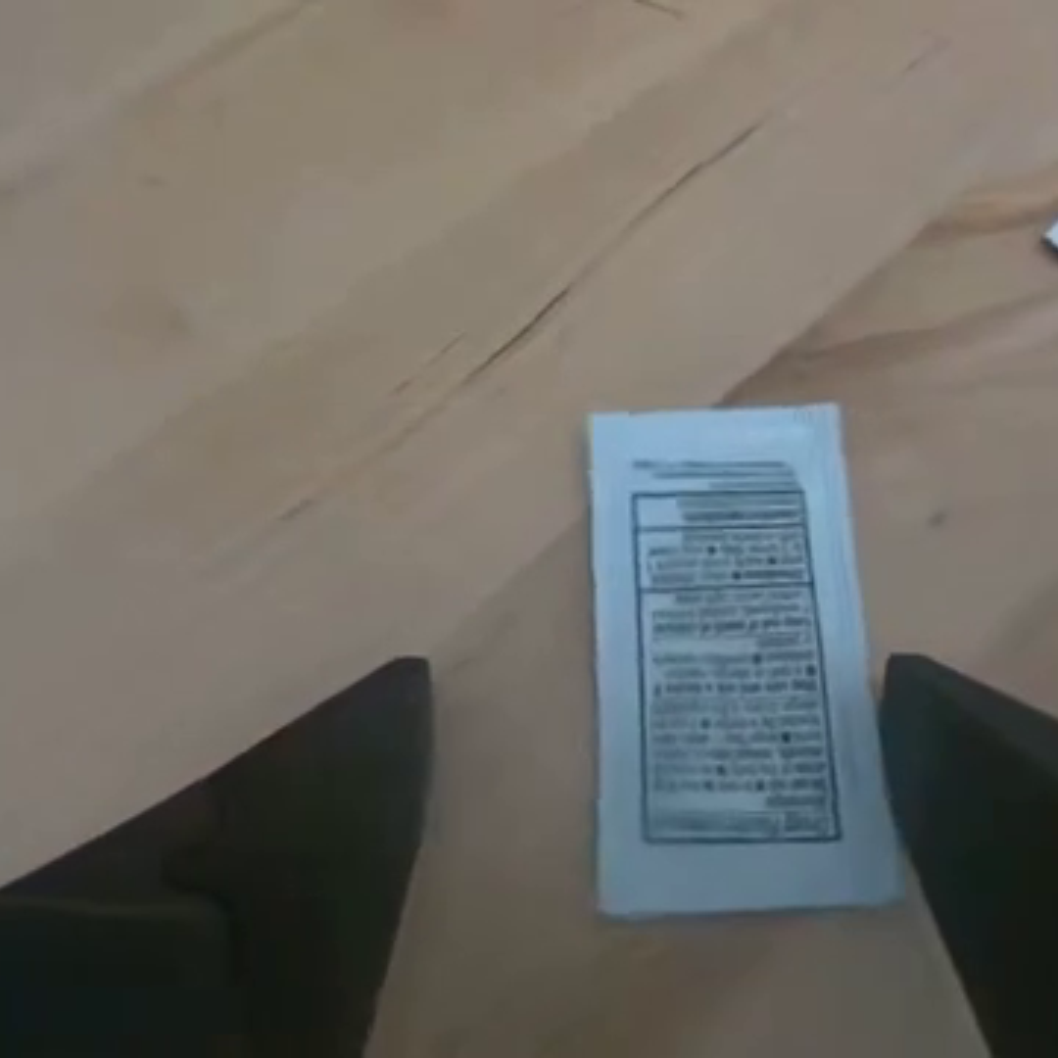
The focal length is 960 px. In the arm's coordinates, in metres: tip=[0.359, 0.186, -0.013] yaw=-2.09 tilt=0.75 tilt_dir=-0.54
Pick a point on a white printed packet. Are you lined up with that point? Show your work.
White printed packet: pixel (742, 806)
Going straight down, the gripper lands at: (663, 699)
Gap right in the picture ≈ 0.009 m
Gap up in the picture ≈ -0.011 m
Picture right, in the arm's axes = (cos(yaw), sin(yaw)) = (cos(-2.09), sin(-2.09)) = (-0.496, -0.868)
Picture up, in the arm's axes = (-sin(yaw), cos(yaw)) = (0.868, -0.496)
Move = gap right × picture right + gap up × picture up = 0.009 × (-0.496, -0.868) + (-0.011) × (0.868, -0.496) = (-0.014, -0.002) m
Goal = tip + move = (0.359, 0.186) + (-0.014, -0.002) = (0.345, 0.184) m
Distance to move = √((-0.014)² + (-0.002)²) = 0.014 m
Lined up (within 0.02 m)? 0.014 < 0.02, so yes
